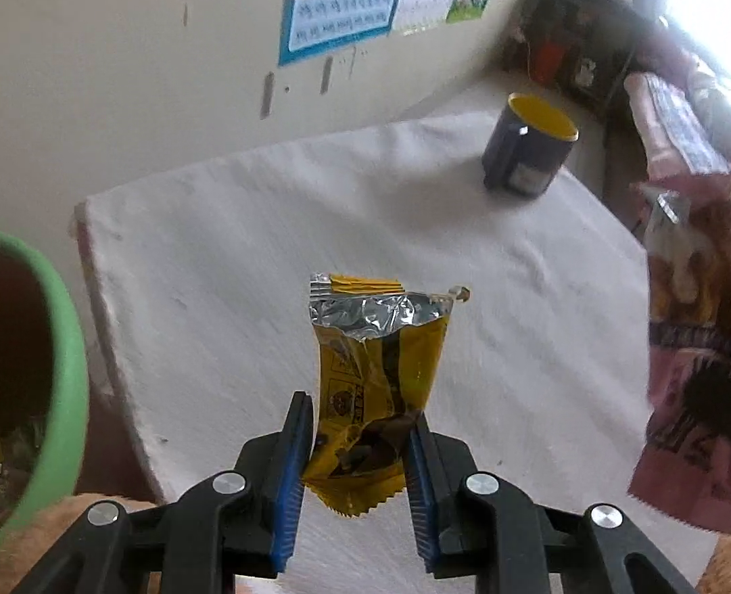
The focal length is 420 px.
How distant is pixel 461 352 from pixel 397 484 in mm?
179

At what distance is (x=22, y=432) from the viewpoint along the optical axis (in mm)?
265

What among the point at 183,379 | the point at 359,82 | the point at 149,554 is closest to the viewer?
the point at 149,554

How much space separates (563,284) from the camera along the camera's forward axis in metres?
0.35

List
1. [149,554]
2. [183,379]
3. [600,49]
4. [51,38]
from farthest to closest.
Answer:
[600,49]
[51,38]
[183,379]
[149,554]

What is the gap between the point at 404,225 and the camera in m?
0.34

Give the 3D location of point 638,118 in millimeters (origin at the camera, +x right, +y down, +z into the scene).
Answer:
(965, -635, 1140)

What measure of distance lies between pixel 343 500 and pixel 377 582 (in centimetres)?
11.5

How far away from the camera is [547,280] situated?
1.131 ft

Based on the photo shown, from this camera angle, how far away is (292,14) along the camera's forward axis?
0.55m

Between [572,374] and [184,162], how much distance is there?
0.57 metres

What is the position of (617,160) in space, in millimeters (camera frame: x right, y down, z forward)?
(993, -543, 1362)

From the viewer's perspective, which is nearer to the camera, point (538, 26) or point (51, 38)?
point (51, 38)

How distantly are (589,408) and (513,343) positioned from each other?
80 millimetres

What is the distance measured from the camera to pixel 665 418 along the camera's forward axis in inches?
4.72

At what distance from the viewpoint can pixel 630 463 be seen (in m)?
0.25

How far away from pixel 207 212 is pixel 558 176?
1.340 ft

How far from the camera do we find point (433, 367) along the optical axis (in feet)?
0.35

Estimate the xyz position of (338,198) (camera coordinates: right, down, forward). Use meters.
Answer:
(-0.023, -0.083, 0.345)

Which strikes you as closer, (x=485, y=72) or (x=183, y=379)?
(x=183, y=379)

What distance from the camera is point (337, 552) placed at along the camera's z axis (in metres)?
0.18

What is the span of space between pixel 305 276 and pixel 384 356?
0.19 m

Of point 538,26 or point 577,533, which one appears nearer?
point 577,533
